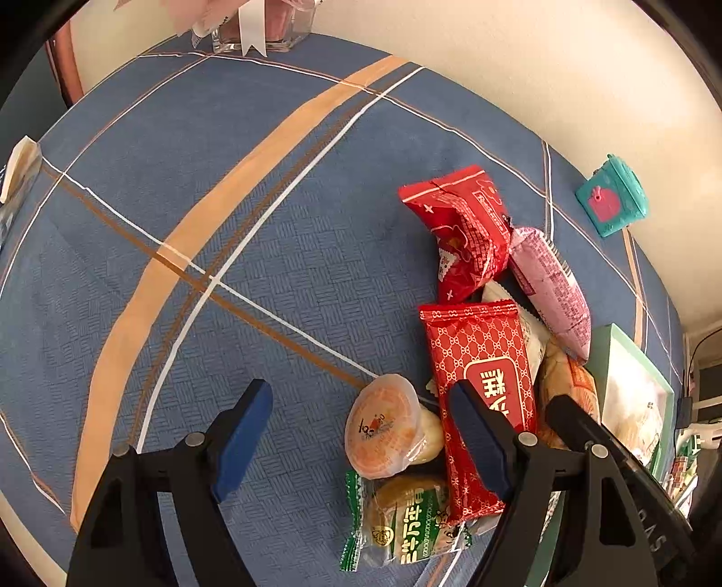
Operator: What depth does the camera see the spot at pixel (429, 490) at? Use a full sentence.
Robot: The camera is separated from the spot at pixel (429, 490) by 0.105 metres.
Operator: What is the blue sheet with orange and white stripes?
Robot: A tablecloth
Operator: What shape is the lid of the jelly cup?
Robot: Round
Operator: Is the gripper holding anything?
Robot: No, its jaws are open and don't appear to be gripping anything.
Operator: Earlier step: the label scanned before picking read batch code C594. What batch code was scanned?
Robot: C594
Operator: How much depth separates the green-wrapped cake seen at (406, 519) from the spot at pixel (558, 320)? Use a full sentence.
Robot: From the camera, the spot at pixel (558, 320) is more distant than the green-wrapped cake seen at (406, 519) by 0.040 metres.
